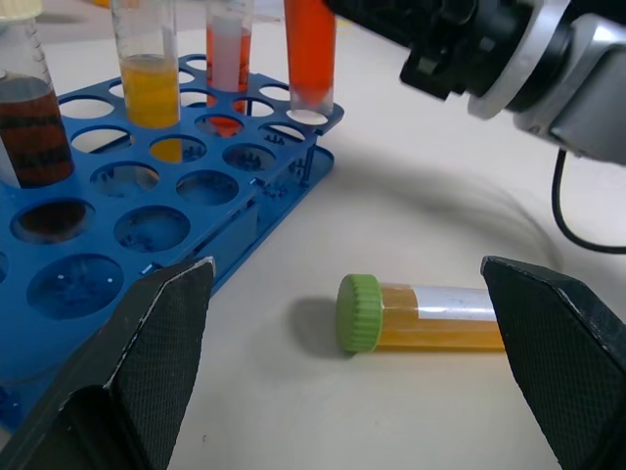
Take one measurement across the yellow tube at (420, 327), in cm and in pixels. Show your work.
Physical span ≈ 3.1 cm
Edges: (420, 286), (420, 351)
Apparent span = 351 - 286 = 65 px
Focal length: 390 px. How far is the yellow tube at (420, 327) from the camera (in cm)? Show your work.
Depth = focal length * physical span / apparent span = 390 * 3.1 / 65 = 18.6 cm
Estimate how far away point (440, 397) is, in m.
0.165
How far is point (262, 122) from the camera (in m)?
0.243
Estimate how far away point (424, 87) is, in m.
0.211
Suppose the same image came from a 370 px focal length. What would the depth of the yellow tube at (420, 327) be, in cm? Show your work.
Depth = focal length * physical span / apparent span = 370 * 3.1 / 65 = 17.6 cm
